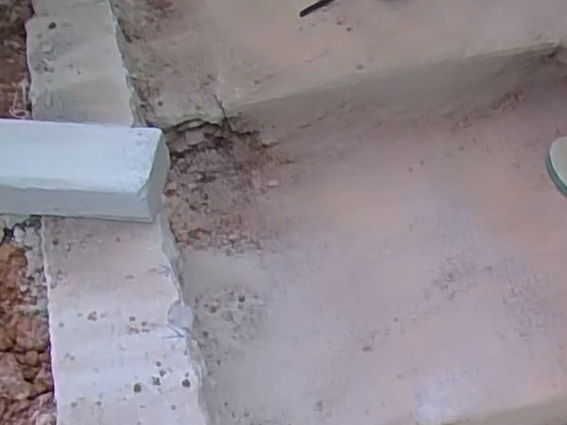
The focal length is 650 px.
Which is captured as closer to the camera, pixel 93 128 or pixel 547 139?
pixel 93 128

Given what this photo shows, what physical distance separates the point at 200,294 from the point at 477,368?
1.090 ft

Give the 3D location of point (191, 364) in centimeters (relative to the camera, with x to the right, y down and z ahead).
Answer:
(-7.0, 11.6, 49.1)

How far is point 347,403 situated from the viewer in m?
0.713

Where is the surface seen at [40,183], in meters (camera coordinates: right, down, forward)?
(-0.204, -0.024, 0.539)

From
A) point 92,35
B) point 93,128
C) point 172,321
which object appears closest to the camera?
point 172,321

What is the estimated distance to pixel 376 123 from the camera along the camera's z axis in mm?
938

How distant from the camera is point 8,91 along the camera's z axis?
0.693m

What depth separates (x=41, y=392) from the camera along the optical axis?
1.626ft

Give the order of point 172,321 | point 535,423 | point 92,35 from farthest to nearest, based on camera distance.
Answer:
point 535,423 > point 92,35 > point 172,321

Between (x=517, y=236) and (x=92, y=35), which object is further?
(x=517, y=236)

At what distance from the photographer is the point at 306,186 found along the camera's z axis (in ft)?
2.951

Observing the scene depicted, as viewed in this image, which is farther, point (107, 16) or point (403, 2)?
point (403, 2)

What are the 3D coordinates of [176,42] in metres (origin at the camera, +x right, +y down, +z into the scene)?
(-0.153, -0.243, 0.922)

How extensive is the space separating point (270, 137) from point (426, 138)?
0.229m

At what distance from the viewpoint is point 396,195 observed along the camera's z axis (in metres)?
0.893

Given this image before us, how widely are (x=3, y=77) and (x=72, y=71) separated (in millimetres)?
94

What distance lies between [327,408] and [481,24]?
588 millimetres

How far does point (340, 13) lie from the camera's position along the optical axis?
3.107 feet

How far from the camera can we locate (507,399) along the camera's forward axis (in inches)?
28.54

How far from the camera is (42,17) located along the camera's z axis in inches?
28.93

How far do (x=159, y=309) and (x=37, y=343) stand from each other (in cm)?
10.8

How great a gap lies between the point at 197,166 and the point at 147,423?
491 millimetres
